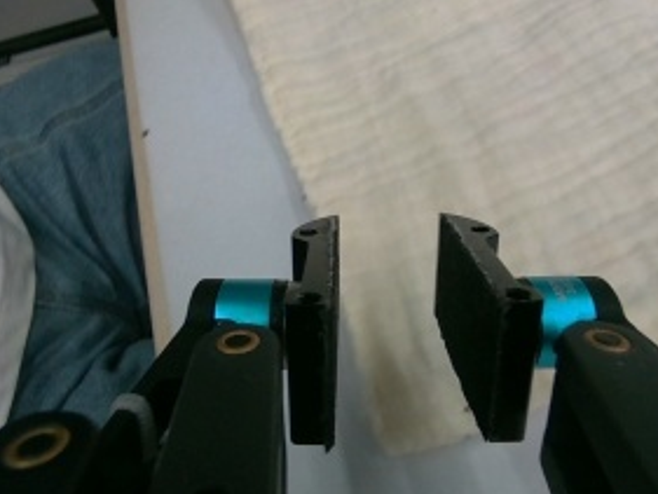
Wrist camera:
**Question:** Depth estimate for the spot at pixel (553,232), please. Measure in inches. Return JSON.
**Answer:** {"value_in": 5.6}

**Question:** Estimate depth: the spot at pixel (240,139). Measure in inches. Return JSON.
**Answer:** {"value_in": 7.2}

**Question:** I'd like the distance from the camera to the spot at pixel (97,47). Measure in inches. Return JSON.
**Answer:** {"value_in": 14.2}

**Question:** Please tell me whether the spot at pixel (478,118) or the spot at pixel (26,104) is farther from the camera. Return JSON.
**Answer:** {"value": "spot at pixel (26,104)"}

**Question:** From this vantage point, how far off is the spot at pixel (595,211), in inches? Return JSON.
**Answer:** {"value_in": 5.6}

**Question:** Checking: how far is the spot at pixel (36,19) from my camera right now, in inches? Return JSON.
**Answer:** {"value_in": 51.0}

